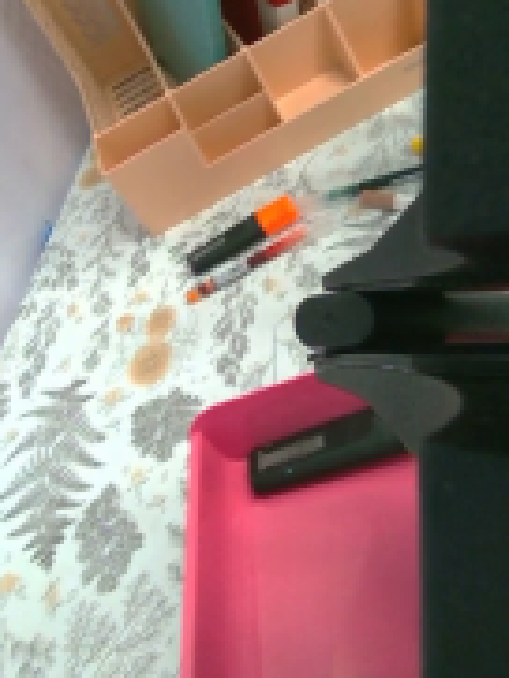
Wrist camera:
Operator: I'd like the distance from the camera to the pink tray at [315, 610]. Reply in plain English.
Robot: Looking through the camera, the pink tray at [315, 610] is about 23.0 cm away.
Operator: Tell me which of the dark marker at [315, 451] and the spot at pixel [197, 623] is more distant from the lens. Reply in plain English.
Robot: Comparing the spot at pixel [197, 623] and the dark marker at [315, 451], the more distant object is the dark marker at [315, 451].
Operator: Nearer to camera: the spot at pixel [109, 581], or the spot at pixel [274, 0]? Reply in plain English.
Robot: Between the spot at pixel [109, 581] and the spot at pixel [274, 0], the lens is nearest to the spot at pixel [109, 581].
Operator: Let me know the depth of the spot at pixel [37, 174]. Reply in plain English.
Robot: The spot at pixel [37, 174] has a depth from the camera of 63.6 cm.
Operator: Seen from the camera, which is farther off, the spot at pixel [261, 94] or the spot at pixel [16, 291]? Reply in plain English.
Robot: Seen from the camera, of the spot at pixel [261, 94] and the spot at pixel [16, 291] the further one is the spot at pixel [16, 291].
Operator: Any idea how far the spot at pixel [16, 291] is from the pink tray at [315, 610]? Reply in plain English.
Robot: The vector from the spot at pixel [16, 291] to the pink tray at [315, 610] has a length of 48.4 cm.
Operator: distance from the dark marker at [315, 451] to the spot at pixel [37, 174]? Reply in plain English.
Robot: distance from the dark marker at [315, 451] to the spot at pixel [37, 174] is roughly 51.8 cm
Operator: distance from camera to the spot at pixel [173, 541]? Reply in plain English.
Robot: The spot at pixel [173, 541] is at a depth of 39.8 cm.
